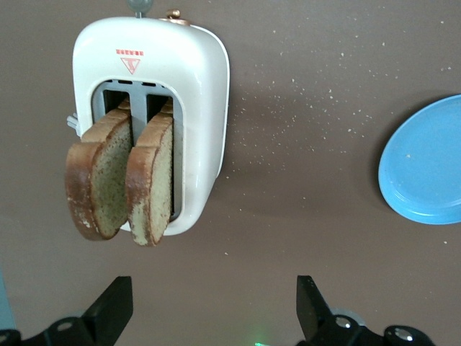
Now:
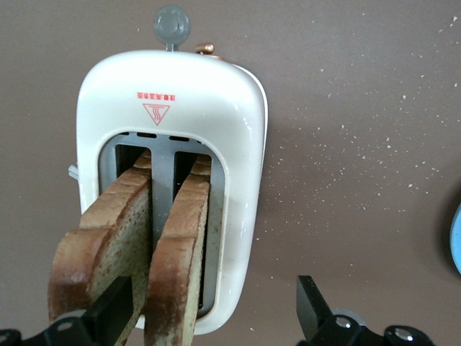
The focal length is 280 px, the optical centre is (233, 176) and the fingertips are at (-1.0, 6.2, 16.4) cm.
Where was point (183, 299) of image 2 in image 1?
[149, 181]
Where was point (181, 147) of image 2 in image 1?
[151, 91]
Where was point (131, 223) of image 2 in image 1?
[117, 145]
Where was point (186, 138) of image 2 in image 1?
[153, 83]
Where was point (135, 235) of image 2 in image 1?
[121, 155]
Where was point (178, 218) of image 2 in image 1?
[147, 136]
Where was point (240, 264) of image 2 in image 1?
[199, 179]
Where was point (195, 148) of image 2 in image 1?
[160, 91]
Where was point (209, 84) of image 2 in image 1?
[166, 43]
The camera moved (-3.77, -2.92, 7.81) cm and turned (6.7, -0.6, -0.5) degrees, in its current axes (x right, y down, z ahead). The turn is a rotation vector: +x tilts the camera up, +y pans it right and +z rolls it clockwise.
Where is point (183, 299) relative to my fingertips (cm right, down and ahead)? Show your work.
Same point in image 1: (149, 181)
Lens distortion: small
Without the rotation = (149, 181) rotated by (-6.7, 0.6, 0.5) degrees = (151, 213)
Shift in y = 213 - 299 = -86 px
Pixels from centre = 213 - 176 = 37 px
Depth = (focal length * move down - pixels from centre * move ahead) / shift = (280 * (-2.92) - 37 * 7.81) / (-86) = (-817.6 - 288.97) / (-86) = -1106.57 / (-86) = 12.9 cm
Right of the camera = (x - centre x) * depth / focal length = (183 - 233) * 12.9 / 280 = -2.3 cm
Down from the camera = (y - centre y) * depth / focal length = (299 - 176) * 12.9 / 280 = 5.7 cm
Offset = (right, down, depth) - fingertips = (-2.3, 5.7, 12.9) - (-1.0, 6.2, 16.4) = (-1.3, -0.5, -3.5) cm
Would the fingertips close on that exact spot? maybe
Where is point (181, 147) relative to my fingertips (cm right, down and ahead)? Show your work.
Same point in image 1: (151, 91)
Lens distortion: small
Without the rotation = (151, 91) rotated by (-6.7, 0.6, 0.5) degrees = (157, 125)
Shift in x = 157 - 181 = -24 px
Pixels from centre = 157 - 233 = -76 px
Depth = (focal length * move right - pixels from centre * move ahead) / shift = (280 * (-3.77) - (-76) * 7.81) / (-24) = (-1055.6 - (-593.56)) / (-24) = -462.04 / (-24) = 19.3 cm
Right of the camera = (x - centre x) * depth / focal length = (181 - 233) * 19.3 / 280 = -3.6 cm
Down from the camera = (y - centre y) * depth / focal length = (147 - 176) * 19.3 / 280 = -2.0 cm
Offset = (right, down, depth) - fingertips = (-3.6, -2.0, 19.3) - (-1.0, 6.2, 16.4) = (-2.6, -8.2, 2.9) cm
Would the fingertips close on that exact spot? no
